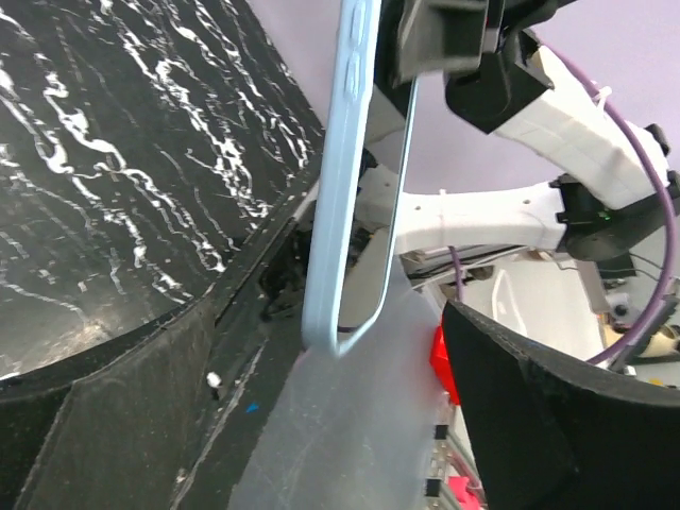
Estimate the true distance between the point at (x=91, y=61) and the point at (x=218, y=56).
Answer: Close to 19 centimeters.
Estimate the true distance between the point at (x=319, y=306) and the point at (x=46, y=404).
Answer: Close to 8 centimeters.
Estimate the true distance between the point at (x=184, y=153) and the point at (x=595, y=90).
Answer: Close to 41 centimeters.
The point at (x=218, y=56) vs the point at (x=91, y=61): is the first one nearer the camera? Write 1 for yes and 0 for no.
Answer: 0
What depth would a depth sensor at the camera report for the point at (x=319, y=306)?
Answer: Approximately 13 centimeters.
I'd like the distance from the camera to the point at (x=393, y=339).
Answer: 75 centimeters, roughly.
